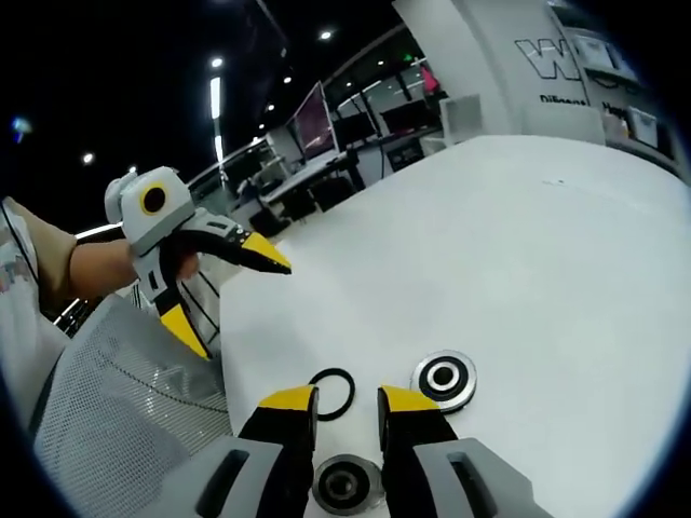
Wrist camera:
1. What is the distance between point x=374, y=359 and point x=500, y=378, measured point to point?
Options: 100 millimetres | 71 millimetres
100 millimetres
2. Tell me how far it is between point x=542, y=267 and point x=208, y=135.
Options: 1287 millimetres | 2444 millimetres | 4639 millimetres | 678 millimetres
4639 millimetres
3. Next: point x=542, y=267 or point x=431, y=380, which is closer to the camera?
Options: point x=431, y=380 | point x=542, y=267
point x=431, y=380
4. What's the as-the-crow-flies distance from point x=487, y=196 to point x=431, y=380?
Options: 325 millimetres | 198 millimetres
325 millimetres
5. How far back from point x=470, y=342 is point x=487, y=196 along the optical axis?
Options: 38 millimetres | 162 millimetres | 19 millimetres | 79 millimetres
162 millimetres
